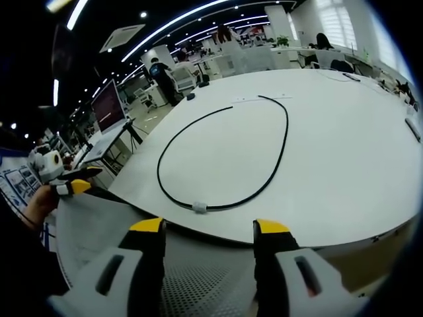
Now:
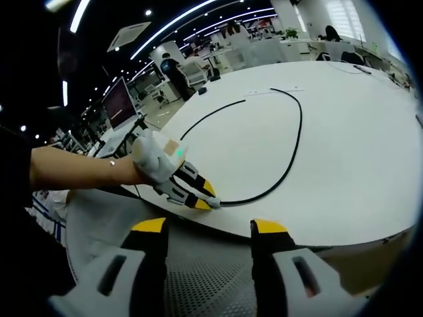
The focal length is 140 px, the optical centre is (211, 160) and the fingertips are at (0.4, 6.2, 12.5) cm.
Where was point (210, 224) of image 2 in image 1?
[197, 228]
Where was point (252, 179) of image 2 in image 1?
[237, 183]
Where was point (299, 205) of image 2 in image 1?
[285, 207]
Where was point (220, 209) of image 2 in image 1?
[206, 214]
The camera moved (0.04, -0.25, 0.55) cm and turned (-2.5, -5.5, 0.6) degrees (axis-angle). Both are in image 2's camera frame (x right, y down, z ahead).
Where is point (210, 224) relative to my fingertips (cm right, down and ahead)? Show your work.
Same point in image 1: (197, 228)
Lens distortion: small
Corrected for the turn = (197, 228) rotated by (2.5, 5.5, -0.6) degrees = (211, 220)
Parallax in y = 220 - 224 = -4 px, too small to triangulate
Depth by eye ≈ 26.8 cm
Right of the camera ≈ -0.2 cm
Down from the camera ≈ 13.3 cm
From the fingertips = (right, down, depth) - fingertips = (-0.2, 13.3, 26.8) - (0.4, 6.2, 12.5) = (-0.6, 7.1, 14.3) cm
Would the fingertips close on that exact spot? no
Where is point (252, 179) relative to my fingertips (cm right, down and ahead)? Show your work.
Same point in image 1: (237, 183)
Lens distortion: small
Corrected for the turn = (237, 183) rotated by (2.5, 5.5, -0.6) degrees = (251, 177)
Parallax in y = 177 - 179 = -2 px, too small to triangulate
Depth by eye ≈ 29.8 cm
Right of the camera ≈ 9.0 cm
Down from the camera ≈ 4.3 cm
From the fingertips = (right, down, depth) - fingertips = (9.0, 4.3, 29.8) - (0.4, 6.2, 12.5) = (8.6, -1.9, 17.3) cm
Would the fingertips close on that exact spot? no
